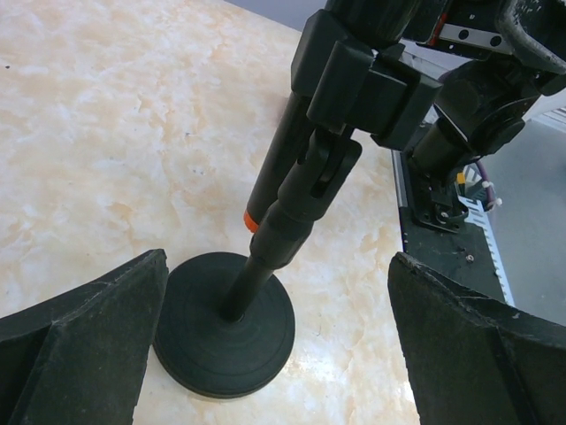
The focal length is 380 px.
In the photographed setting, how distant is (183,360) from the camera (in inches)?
10.15

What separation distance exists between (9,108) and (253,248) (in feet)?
0.942

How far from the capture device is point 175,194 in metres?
0.346

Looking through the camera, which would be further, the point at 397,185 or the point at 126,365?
the point at 397,185

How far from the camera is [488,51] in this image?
0.795 feet

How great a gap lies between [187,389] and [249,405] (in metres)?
0.045

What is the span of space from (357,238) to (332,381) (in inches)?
5.82

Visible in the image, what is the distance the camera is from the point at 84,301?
3.67 inches

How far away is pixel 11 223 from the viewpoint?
10.90 inches

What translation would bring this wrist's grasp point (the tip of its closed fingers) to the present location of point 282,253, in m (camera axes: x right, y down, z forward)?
(0.004, 0.002, 0.046)

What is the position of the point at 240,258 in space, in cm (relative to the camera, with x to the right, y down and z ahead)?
(-3.5, 3.8, 31.8)

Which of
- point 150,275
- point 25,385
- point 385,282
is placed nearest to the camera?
point 25,385

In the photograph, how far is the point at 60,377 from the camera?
7.7cm

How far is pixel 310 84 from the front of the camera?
0.166 metres

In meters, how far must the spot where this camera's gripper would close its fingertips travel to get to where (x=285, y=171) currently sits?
0.072

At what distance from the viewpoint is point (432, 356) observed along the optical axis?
106 mm

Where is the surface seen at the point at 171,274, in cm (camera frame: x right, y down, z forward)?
(-8.5, 4.7, 28.8)

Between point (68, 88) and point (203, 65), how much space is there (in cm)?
16.5

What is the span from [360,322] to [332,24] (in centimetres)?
25.6

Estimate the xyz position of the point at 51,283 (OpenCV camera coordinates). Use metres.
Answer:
(-0.163, 0.050, 0.263)

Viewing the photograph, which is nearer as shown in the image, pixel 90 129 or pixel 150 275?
pixel 150 275

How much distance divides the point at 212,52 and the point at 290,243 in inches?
15.43

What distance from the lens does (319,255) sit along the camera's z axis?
0.364 metres

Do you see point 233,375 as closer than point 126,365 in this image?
No

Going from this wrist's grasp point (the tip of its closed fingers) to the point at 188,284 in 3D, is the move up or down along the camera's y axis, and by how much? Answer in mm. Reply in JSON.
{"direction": "down", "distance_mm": 35}

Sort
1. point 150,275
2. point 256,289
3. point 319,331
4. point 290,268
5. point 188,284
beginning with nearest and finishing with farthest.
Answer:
point 150,275 → point 256,289 → point 188,284 → point 319,331 → point 290,268

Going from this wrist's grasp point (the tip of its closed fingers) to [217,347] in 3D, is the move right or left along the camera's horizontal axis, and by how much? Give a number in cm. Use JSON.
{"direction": "left", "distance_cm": 4.2}
